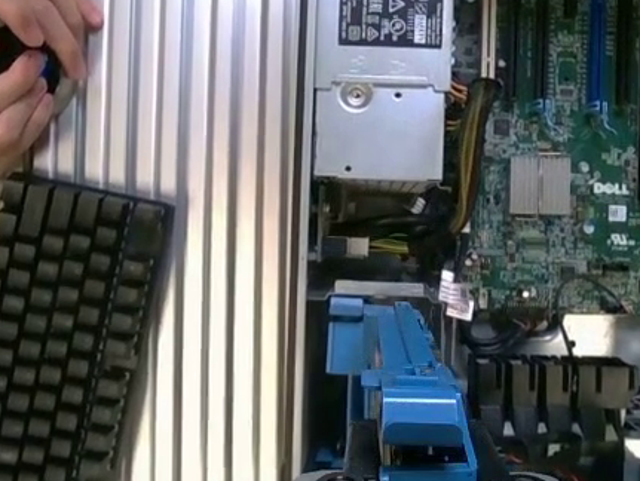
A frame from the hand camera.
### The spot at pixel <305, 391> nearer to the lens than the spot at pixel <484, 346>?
Yep.

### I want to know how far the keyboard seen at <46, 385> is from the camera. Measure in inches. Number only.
17

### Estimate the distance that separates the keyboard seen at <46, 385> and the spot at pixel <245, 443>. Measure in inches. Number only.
6

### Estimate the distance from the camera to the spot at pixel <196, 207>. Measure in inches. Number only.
18

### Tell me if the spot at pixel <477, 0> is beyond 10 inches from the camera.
Yep.

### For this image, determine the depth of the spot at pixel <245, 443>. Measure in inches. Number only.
18

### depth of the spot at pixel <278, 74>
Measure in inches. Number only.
18

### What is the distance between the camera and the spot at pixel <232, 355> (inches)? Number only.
18

